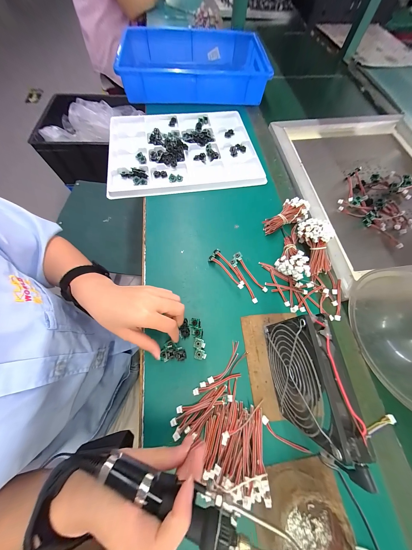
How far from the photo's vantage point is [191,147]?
0.453 meters

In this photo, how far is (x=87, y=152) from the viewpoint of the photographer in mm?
790

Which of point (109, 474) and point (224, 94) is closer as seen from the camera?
point (109, 474)

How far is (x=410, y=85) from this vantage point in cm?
76.1

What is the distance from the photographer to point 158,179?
41.1 centimetres

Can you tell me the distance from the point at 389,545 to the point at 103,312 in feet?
1.435

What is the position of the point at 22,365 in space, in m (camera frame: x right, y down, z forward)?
(-0.195, 0.097, 0.187)

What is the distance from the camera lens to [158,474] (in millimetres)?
157

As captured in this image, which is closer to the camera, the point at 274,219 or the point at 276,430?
the point at 276,430

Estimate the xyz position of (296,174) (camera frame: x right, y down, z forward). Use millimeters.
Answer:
(222, -246, 430)

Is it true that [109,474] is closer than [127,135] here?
Yes

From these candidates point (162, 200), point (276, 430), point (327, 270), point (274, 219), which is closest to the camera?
point (276, 430)

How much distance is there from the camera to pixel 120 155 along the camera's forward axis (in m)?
0.425

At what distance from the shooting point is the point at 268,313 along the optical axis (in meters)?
0.302

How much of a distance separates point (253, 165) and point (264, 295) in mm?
331

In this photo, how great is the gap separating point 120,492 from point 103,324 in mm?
153

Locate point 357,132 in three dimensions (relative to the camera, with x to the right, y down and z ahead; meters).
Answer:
(0.447, -0.422, 0.520)

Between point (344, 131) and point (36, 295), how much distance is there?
2.681 feet

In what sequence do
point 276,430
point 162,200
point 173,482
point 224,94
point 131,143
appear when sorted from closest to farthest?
point 173,482 → point 276,430 → point 162,200 → point 131,143 → point 224,94

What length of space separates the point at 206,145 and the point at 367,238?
1.473 ft

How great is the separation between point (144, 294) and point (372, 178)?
0.598m

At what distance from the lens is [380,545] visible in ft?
0.670

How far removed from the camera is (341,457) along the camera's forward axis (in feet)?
0.466
